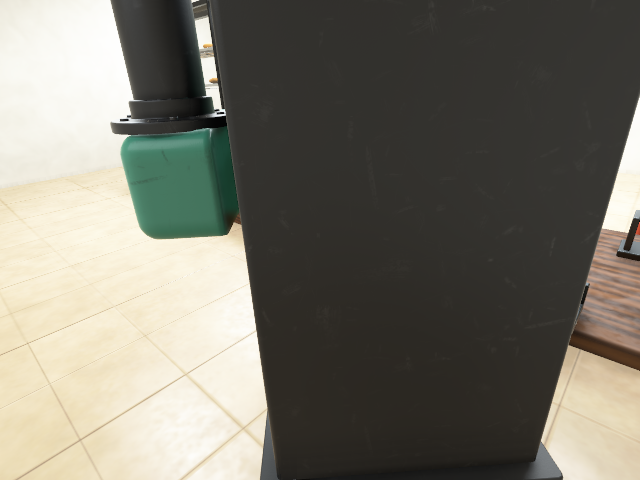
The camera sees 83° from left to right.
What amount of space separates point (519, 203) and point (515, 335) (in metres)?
0.11

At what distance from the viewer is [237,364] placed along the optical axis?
176.4cm

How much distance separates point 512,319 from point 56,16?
7.31m

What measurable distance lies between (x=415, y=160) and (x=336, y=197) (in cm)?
5.3

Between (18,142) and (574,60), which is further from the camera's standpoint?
(18,142)

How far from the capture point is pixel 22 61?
17.069 ft

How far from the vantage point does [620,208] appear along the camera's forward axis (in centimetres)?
345.8

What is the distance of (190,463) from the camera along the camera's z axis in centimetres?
131.1

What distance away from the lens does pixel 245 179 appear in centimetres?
22.1

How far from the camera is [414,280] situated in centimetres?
25.5

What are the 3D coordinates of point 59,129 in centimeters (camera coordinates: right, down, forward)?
(-410.3, -174.1, 571.0)

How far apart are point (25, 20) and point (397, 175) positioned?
7.15 meters

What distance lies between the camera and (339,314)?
0.26 metres

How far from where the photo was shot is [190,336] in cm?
197.9

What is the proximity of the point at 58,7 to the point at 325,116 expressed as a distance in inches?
285.68

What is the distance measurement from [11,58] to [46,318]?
16.374 feet

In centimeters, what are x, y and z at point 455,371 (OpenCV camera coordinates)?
(10.9, 10.5, 29.0)

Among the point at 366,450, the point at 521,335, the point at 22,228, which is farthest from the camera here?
the point at 22,228

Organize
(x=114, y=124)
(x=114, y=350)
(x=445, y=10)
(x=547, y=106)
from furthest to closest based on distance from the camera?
(x=114, y=350) > (x=114, y=124) > (x=547, y=106) > (x=445, y=10)

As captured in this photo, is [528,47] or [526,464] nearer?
[528,47]

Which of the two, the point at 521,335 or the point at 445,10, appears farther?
the point at 521,335

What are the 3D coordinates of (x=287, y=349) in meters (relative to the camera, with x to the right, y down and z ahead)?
(-0.025, 0.083, 0.274)

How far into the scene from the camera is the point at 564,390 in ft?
5.03
